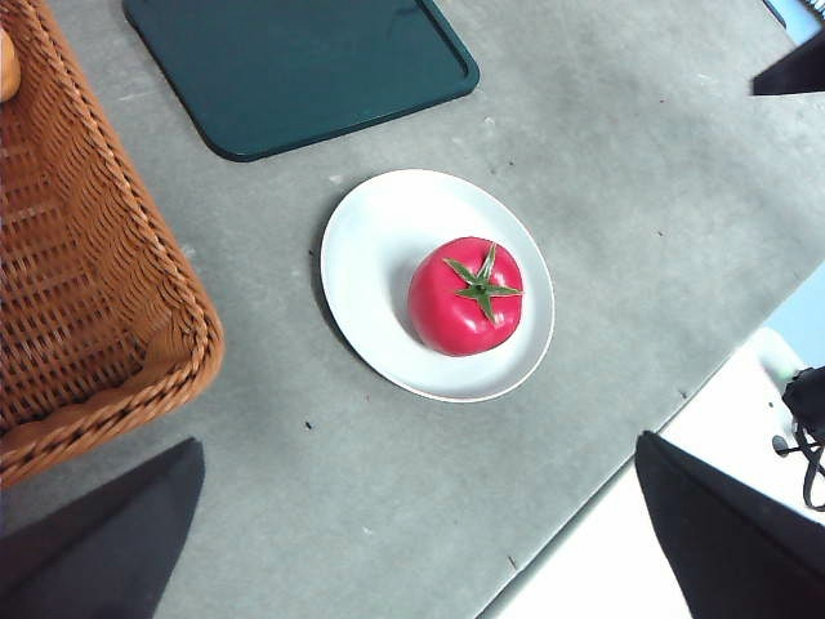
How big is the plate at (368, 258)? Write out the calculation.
Physical span: about 18.9 cm
Edge pixels: (347, 196), (528, 377)
Apparent span = sqrt((528 - 347)^2 + (377 - 196)^2) = 256 px
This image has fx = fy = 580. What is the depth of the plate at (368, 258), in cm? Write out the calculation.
Distance = focal length * physical span / apparent span = 580 * 18.9 / 256 = 42.8 cm
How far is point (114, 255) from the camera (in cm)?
33.1
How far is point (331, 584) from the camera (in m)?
0.338
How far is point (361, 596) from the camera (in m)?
0.342
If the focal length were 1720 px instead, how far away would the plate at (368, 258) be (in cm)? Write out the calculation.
Distance = focal length * physical span / apparent span = 1720 * 18.9 / 256 = 127.0 cm
